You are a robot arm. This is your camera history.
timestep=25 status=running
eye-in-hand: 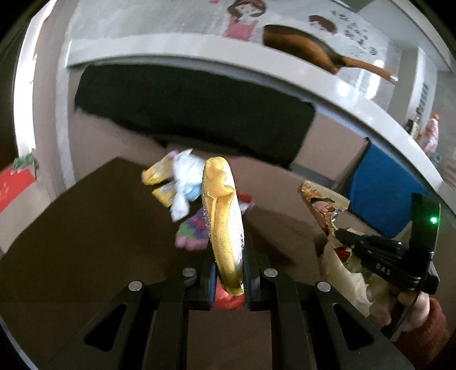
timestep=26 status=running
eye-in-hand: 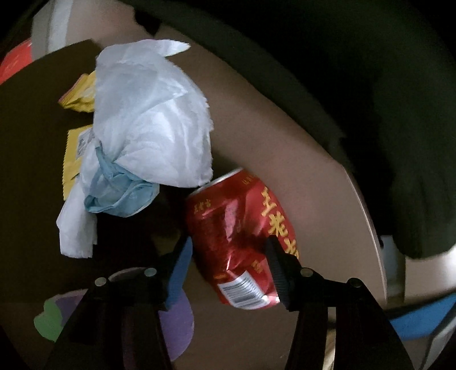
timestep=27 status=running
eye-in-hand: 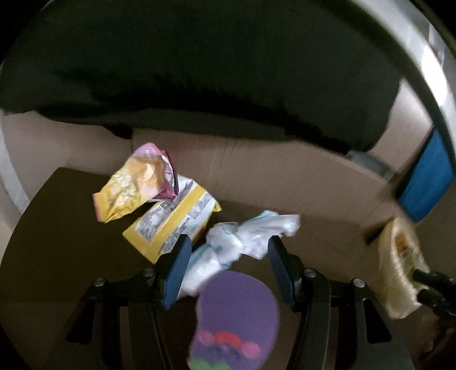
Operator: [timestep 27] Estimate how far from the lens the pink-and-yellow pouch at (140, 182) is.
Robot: 0.169 m
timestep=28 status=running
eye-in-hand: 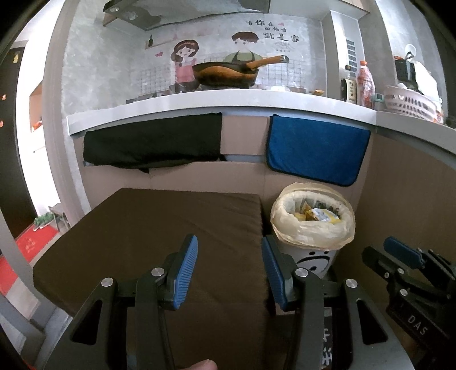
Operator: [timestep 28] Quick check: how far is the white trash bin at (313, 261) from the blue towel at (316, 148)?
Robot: 0.346 m
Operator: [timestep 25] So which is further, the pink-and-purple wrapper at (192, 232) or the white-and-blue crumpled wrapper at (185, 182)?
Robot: the white-and-blue crumpled wrapper
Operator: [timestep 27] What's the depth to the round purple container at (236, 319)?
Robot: 0.108 m
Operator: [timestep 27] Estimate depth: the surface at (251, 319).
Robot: 0.110 m
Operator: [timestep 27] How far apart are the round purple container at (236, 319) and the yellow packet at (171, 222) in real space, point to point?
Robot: 0.110 m
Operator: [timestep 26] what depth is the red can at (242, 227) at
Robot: 0.104 m
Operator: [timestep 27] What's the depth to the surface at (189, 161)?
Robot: 0.204 m
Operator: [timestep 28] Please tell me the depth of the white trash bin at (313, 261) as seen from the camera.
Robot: 0.419 m
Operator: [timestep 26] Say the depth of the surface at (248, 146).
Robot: 0.142 m
